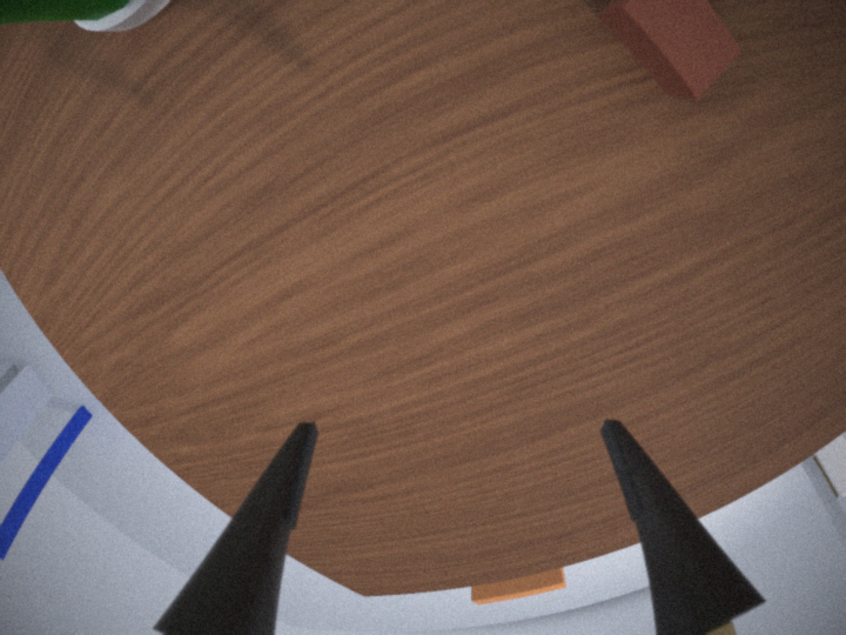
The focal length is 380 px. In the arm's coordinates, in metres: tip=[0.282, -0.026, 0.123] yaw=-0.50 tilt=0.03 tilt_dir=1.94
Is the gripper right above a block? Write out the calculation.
Block: pixel (673, 41)
Going straight down, the gripper lands at: (452, 259)
Offset right in the picture ≈ 0.086 m
Offset up in the picture ≈ 0.116 m
Picture right, in the arm's axes = (cos(yaw), sin(yaw)) = (cos(-0.50), sin(-0.50)) = (0.878, -0.479)
Picture up, in the arm's axes = (-sin(yaw), cos(yaw)) = (0.479, 0.878)
Move = offset right × picture right + offset up × picture up = 0.086 × (0.878, -0.479) + 0.116 × (0.479, 0.878) = (0.131, 0.061) m
New position = tip + move = (0.282, -0.026) + (0.131, 0.061) = (0.413, 0.035) m
Distance to move = √(0.131² + 0.061²) = 0.145 m
Lined up (within 0.02 m)? 0.145 ≥ 0.02, so no
